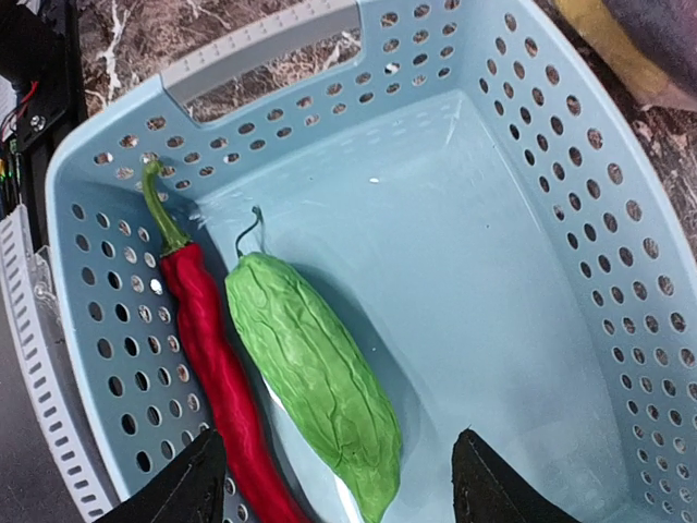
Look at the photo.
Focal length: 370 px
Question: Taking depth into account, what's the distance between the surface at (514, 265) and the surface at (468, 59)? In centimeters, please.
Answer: around 10.7 cm

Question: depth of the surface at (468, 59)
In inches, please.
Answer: around 6.4 in

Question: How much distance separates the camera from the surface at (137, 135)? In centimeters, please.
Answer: around 13.3 cm

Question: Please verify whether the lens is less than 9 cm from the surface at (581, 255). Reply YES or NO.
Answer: NO

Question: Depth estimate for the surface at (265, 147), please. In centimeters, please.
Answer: around 17.9 cm

